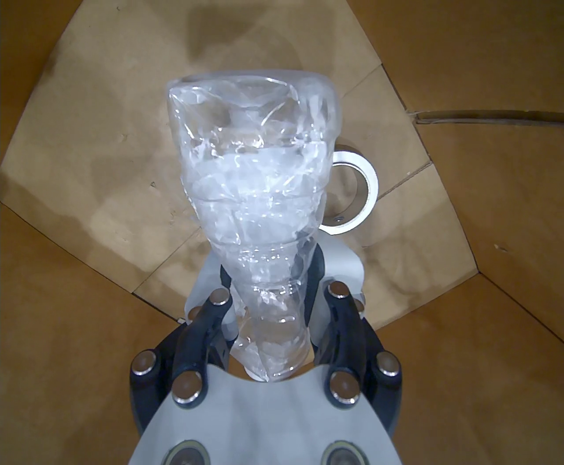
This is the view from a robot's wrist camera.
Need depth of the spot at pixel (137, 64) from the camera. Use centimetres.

~10.3 centimetres

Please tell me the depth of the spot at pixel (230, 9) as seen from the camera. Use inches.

~3.7 inches

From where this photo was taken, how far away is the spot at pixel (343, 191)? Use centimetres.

~14.4 centimetres

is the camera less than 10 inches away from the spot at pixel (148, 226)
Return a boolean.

true

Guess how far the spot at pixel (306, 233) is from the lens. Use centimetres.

~9.0 centimetres

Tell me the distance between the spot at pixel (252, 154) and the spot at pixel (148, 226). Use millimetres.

~114 millimetres

